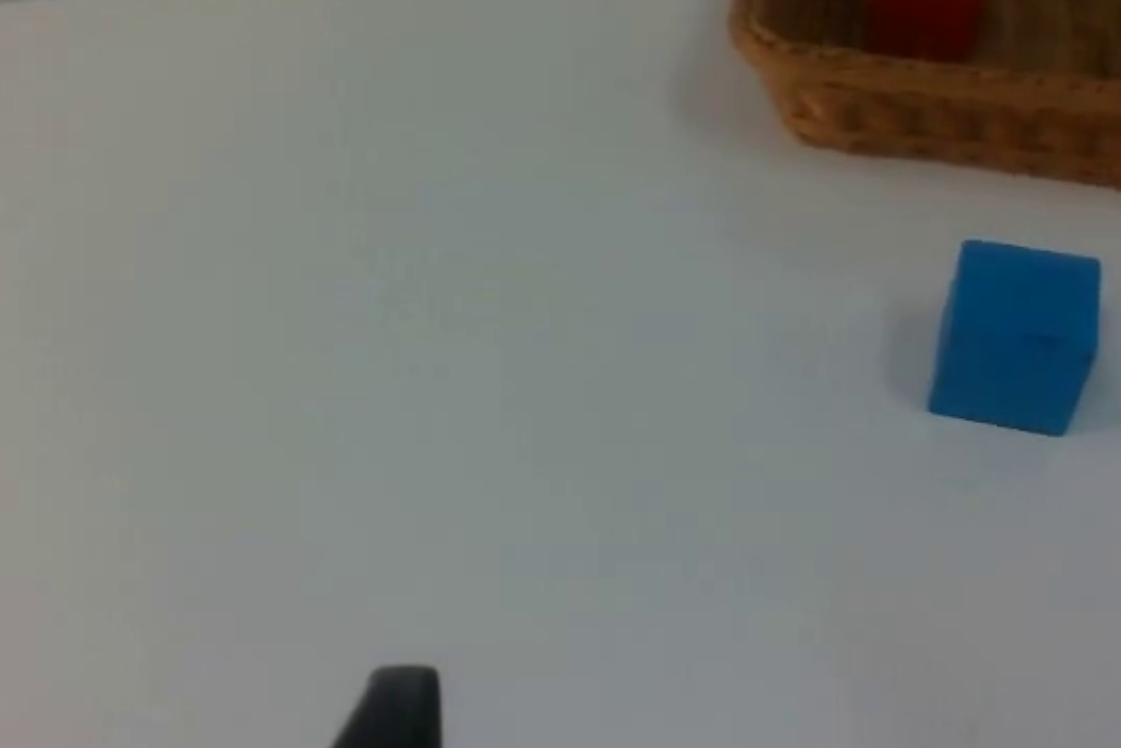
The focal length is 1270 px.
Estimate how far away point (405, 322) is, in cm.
54.7
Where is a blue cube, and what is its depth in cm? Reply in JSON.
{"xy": [1016, 336], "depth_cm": 45.1}
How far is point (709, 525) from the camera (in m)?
0.467
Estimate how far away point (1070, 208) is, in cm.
56.0
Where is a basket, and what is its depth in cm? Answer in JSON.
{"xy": [881, 100], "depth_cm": 54.7}
